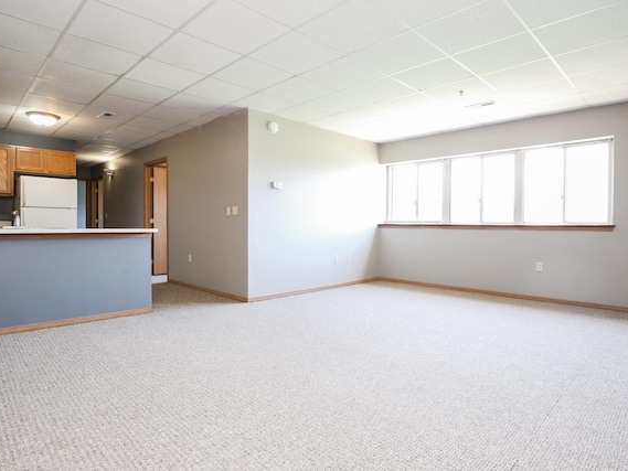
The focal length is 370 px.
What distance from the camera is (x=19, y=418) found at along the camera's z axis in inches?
73.6

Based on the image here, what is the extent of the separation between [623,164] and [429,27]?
3.36m

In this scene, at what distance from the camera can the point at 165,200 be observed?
281 inches

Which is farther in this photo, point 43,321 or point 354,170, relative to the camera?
point 354,170

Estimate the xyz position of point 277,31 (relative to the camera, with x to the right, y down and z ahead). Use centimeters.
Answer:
(-28, -155, 281)

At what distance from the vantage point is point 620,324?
389 cm

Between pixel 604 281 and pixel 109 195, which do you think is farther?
pixel 109 195

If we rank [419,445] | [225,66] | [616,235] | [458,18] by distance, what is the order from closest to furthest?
1. [419,445]
2. [458,18]
3. [225,66]
4. [616,235]

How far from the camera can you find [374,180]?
667cm

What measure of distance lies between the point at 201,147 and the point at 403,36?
3549 millimetres

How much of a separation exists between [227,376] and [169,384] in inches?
14.4

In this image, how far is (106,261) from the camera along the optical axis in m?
3.98

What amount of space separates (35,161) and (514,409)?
23.2 ft

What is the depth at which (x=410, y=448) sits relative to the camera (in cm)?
169

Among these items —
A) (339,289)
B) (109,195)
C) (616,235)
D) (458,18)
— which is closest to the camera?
(458,18)

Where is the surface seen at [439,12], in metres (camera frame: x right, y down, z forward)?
(0.87, -1.54, 2.60)

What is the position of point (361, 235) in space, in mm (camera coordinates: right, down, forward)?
(806, 0, 6381)

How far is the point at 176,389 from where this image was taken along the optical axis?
224 centimetres

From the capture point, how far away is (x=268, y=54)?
3.19m

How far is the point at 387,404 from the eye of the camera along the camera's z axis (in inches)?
82.9

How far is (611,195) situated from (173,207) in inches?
244

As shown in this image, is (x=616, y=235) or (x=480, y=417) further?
(x=616, y=235)

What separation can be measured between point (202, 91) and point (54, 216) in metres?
3.83
